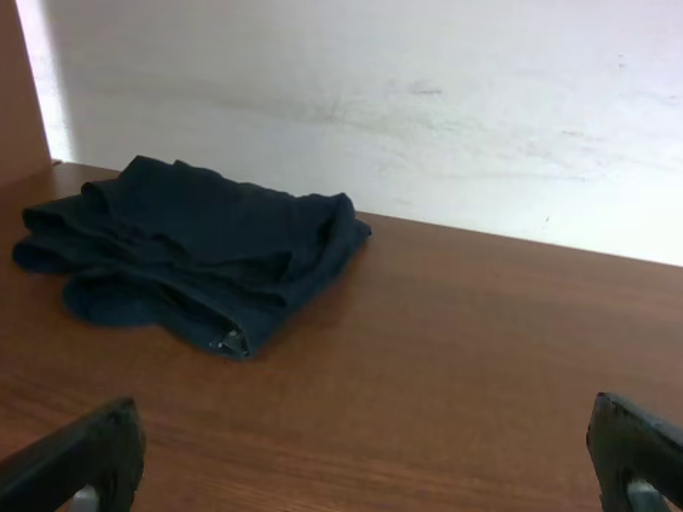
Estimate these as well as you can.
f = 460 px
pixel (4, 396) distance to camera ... 0.32 m
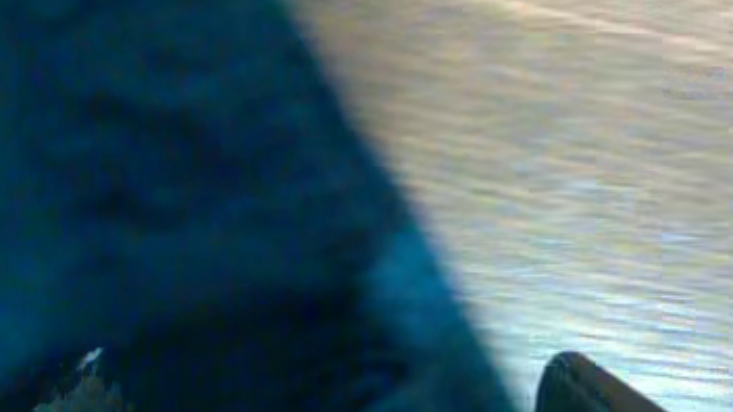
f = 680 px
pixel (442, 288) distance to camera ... 0.15 m
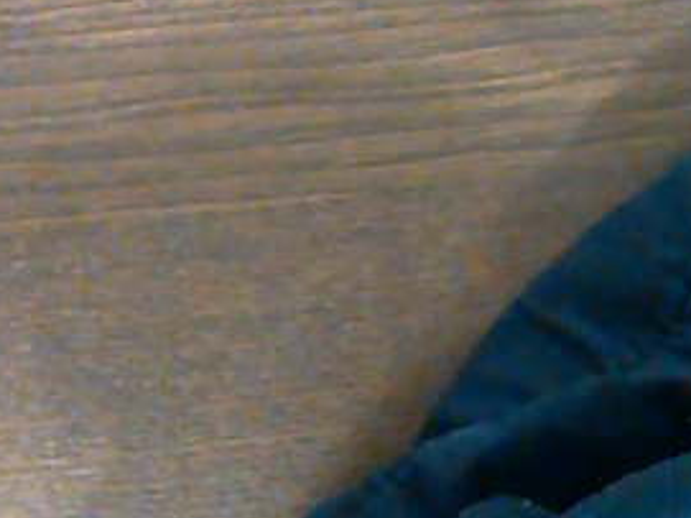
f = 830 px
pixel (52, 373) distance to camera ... 0.20 m
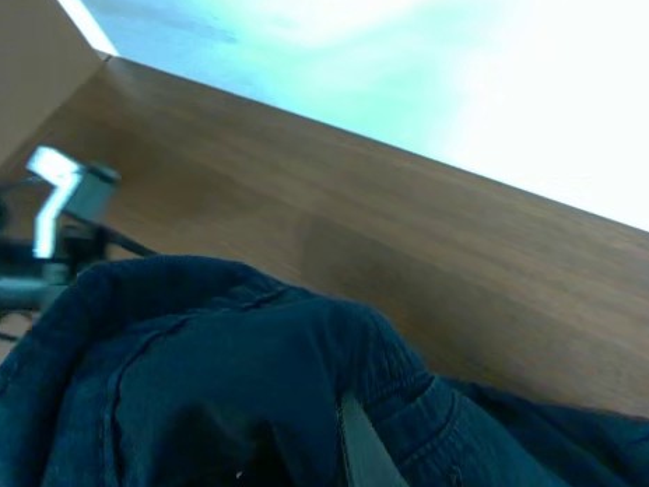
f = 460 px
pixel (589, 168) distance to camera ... 0.50 m
